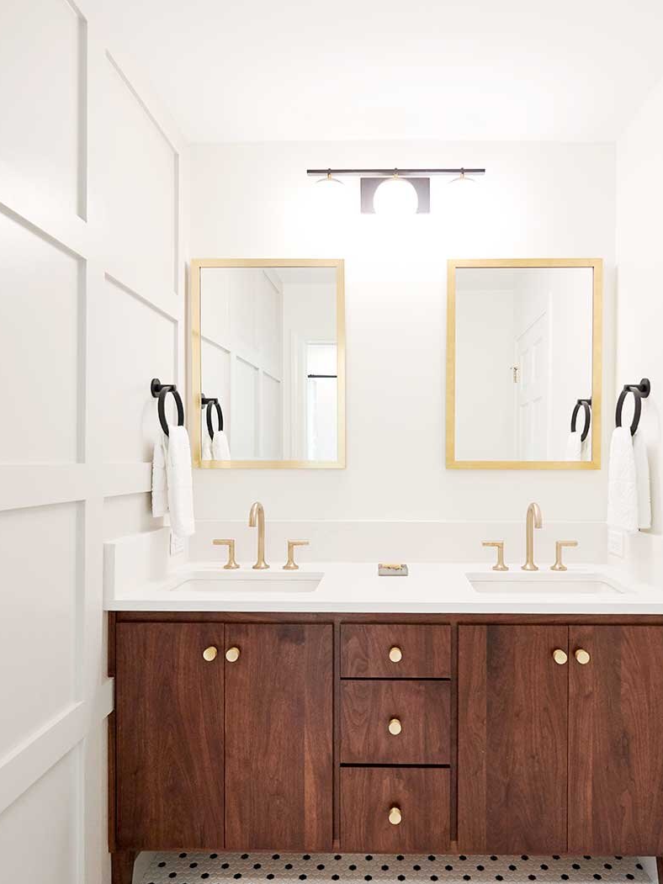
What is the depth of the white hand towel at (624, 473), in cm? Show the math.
Endpoints: (622, 426), (622, 532)
Physical span ≈ 33.4 cm
Apparent span = 532 − 426 = 106 px
Focal length ≈ 620 px
Distance = focal length × physical span / apparent span = 620 × 33.4 / 106 = 195.4 cm
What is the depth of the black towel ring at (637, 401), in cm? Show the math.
Endpoints: (649, 380), (630, 435)
Physical span ≈ 18.5 cm
Apparent span = √((649 − 630)² + (435 − 380)²) = 58 px
Distance = focal length × physical span / apparent span = 620 × 18.5 / 58 = 197.8 cm
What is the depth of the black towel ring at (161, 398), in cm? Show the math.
Endpoints: (154, 378), (169, 435)
Physical span ≈ 18.8 cm
Apparent span = √((169 − 154)² + (435 − 378)²) = 59 px
Distance = focal length × physical span / apparent span = 620 × 18.8 / 59 = 197.6 cm
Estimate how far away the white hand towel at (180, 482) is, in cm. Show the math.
Endpoints: (176, 425), (182, 538)
Physical span ≈ 35.8 cm
Apparent span = √((182 − 176)² + (538 − 425)²) = 113 px
Distance = focal length × physical span / apparent span = 620 × 35.8 / 113 = 196.4 cm
